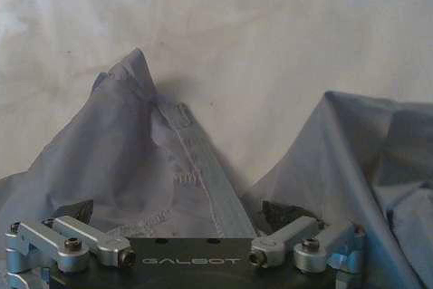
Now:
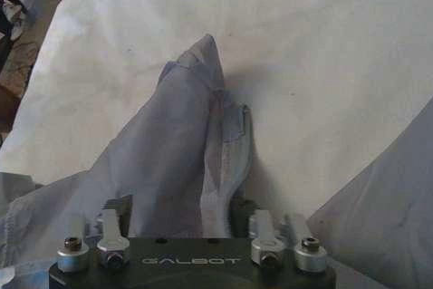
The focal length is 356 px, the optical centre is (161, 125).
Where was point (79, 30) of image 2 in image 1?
[20, 27]
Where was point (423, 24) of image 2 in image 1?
[318, 47]
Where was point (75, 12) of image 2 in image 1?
[17, 7]
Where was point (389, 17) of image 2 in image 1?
[293, 38]
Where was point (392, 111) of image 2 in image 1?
[290, 123]
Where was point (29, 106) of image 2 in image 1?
out of view
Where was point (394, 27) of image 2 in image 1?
[297, 47]
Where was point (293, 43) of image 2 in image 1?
[215, 56]
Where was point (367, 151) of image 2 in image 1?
[269, 157]
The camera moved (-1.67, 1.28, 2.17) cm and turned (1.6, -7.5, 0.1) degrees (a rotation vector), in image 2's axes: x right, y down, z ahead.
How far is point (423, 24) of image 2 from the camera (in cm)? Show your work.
Match in image 1: (318, 47)
Lens distortion: too large to triangulate
Depth ~ 21.8 cm
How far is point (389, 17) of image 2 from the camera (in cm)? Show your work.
Match in image 1: (293, 38)
Lens distortion: small
Corrected for the turn = (293, 38) rotated by (-1.6, 7.5, -0.1) degrees = (348, 43)
Parallax in x = 348 - 389 = -41 px
Pixels from centre = 348 - 161 = 187 px
Depth = (focal length * move right - pixels from centre * move ahead) / parallax = (356 * (-1.67) - 187 * 2.17) / (-41) = (-594.52 - 405.79) / (-41) = -1000.31 / (-41) = 24.4 cm
